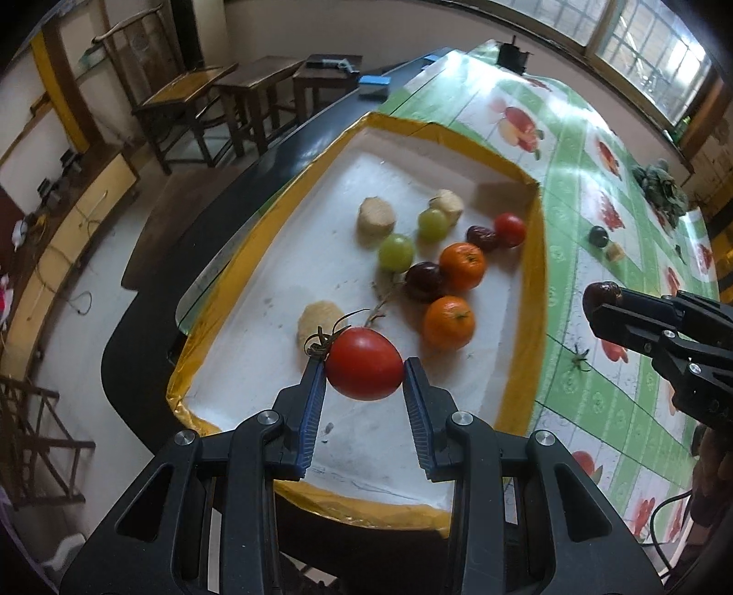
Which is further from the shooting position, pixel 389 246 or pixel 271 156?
pixel 271 156

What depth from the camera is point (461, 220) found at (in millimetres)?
238

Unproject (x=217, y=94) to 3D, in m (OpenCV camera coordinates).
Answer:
(-0.690, -0.971, 0.948)

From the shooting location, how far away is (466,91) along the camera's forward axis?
0.29 meters

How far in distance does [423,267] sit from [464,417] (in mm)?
127

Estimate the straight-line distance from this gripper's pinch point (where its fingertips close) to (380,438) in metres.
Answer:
0.06

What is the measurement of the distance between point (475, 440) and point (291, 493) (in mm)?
97

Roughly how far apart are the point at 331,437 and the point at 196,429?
8.1cm

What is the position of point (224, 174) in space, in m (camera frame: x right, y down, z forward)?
(-0.354, -0.318, 0.609)

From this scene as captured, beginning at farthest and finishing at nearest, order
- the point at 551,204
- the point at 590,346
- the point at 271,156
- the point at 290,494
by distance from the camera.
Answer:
the point at 551,204 > the point at 271,156 > the point at 590,346 > the point at 290,494

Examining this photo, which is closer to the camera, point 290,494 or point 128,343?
point 290,494

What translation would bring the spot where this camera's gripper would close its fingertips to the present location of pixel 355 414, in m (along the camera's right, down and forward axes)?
(-0.004, 0.038, 0.036)

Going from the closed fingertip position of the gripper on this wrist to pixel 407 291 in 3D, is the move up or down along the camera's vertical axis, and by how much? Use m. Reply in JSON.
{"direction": "up", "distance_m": 0.040}

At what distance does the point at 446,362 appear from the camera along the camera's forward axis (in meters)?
0.19

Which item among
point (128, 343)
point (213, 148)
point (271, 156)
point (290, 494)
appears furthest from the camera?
point (213, 148)

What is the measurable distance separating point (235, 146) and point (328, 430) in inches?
59.44

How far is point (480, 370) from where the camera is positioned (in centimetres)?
18.8

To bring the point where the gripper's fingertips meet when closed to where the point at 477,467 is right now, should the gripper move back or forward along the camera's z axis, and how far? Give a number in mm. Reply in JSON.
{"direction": "back", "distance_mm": 72}

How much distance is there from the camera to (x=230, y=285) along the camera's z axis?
15.4cm

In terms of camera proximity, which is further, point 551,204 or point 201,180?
point 201,180

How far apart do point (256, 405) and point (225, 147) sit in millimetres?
1549

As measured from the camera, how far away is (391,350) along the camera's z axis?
0.12 meters

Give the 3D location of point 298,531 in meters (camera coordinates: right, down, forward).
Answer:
(-0.041, 0.148, 0.131)

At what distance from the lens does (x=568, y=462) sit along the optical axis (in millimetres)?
52

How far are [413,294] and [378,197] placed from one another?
83 millimetres

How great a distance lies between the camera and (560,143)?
1.026 ft

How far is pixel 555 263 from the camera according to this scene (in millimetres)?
238
